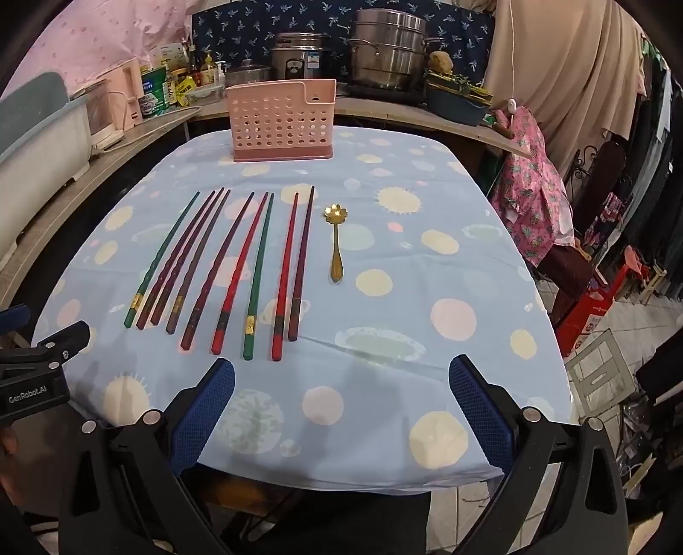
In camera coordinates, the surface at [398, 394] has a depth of 0.19 meters.
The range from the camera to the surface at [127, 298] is 0.22 meters.
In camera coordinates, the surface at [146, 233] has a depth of 0.29 meters.
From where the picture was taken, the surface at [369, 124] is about 0.66 meters away.
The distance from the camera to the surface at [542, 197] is 0.73 meters.
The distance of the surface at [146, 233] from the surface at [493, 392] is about 0.41 meters.
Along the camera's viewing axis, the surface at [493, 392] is 0.08 meters out.
